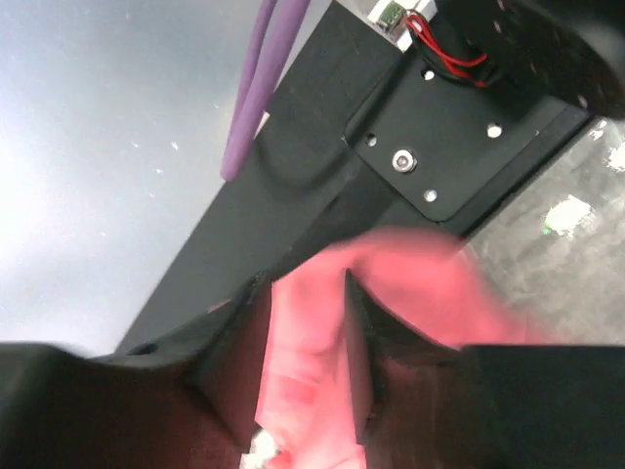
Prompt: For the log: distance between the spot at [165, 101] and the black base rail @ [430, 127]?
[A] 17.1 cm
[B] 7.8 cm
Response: A

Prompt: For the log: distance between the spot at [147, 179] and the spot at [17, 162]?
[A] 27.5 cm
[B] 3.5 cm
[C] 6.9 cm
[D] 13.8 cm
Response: D

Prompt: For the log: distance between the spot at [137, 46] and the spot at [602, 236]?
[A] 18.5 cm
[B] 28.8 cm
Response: B

